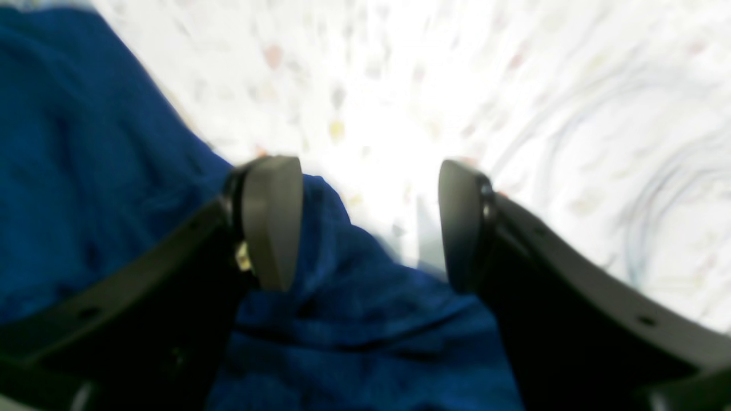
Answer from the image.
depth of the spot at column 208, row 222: 81 millimetres
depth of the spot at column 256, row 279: 91 millimetres
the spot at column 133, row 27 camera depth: 191 millimetres
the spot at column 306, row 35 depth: 187 millimetres
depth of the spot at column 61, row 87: 186 millimetres
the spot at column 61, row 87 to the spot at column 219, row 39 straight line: 99 millimetres
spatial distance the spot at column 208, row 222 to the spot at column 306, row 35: 151 millimetres
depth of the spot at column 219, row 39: 189 millimetres
